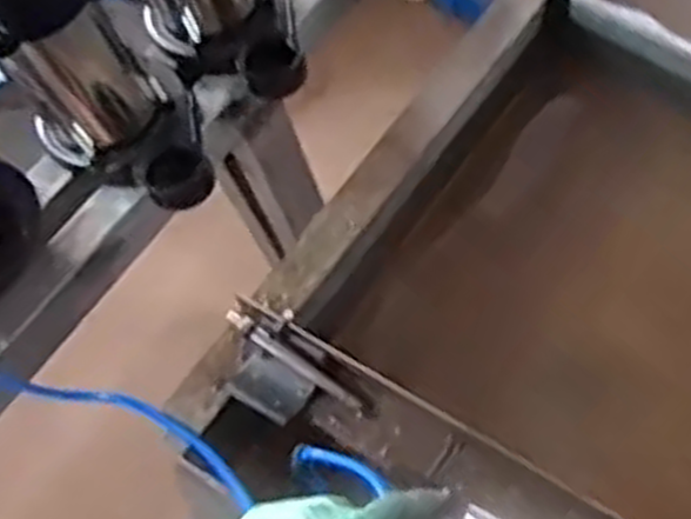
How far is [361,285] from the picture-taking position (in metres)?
0.918

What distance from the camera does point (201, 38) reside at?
0.883 metres

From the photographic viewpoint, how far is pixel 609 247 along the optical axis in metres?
0.987

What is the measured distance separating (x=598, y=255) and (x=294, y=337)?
402mm

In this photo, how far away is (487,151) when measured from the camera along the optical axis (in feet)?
3.245

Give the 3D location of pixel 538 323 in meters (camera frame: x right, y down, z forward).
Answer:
(0.219, 0.071, 1.022)

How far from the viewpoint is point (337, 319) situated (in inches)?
35.89

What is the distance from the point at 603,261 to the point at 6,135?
581 millimetres

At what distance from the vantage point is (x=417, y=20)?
75.56 inches

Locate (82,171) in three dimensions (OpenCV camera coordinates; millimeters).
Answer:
(-211, -76, 883)

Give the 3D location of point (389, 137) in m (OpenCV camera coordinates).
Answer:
(0.045, -0.109, 0.848)

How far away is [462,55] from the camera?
0.904m

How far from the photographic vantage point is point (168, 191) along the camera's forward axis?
0.820 m

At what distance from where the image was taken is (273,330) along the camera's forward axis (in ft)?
2.455

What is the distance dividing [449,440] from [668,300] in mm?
352

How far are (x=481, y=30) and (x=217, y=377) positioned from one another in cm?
40.8
